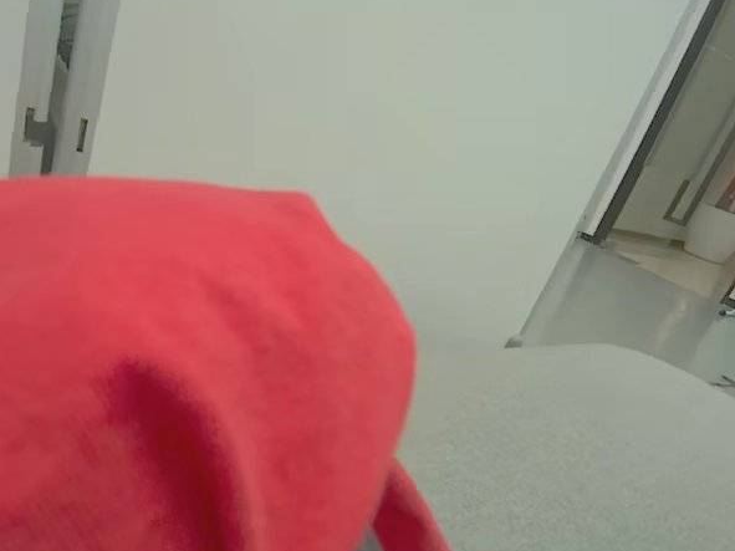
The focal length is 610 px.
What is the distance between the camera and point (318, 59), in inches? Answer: 29.7 inches.
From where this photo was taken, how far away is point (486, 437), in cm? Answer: 55.6 centimeters.
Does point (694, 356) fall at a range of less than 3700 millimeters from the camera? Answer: Yes.
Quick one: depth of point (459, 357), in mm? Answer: 721 millimeters.
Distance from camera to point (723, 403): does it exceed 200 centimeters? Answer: No.
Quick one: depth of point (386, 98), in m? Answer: 0.847 meters.
